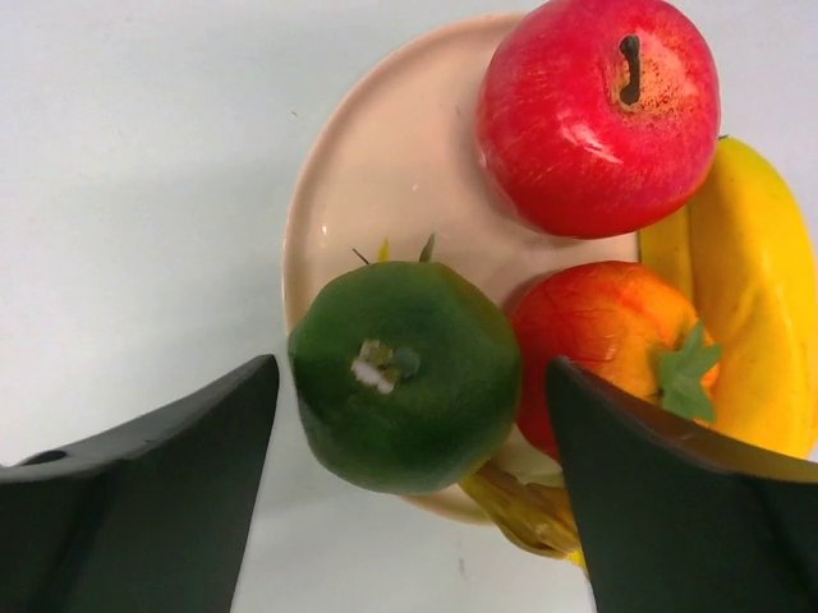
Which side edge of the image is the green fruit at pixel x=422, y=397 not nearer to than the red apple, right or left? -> Right.
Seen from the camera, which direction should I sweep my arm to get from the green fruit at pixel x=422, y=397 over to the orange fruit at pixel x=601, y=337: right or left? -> Right.
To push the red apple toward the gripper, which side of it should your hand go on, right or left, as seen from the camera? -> Right.
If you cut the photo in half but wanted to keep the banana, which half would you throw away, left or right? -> Left.
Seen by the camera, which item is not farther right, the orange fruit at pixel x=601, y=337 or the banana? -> The orange fruit.
